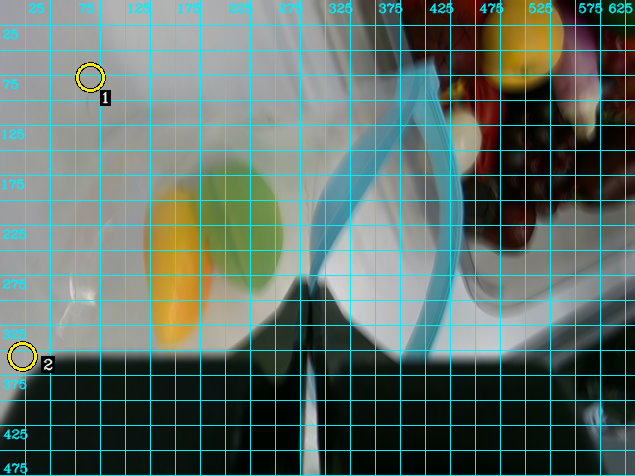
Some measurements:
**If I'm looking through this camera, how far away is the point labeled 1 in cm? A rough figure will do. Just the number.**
29

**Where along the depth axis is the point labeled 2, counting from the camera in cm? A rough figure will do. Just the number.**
31

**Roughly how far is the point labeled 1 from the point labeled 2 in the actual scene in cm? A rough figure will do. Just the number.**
23

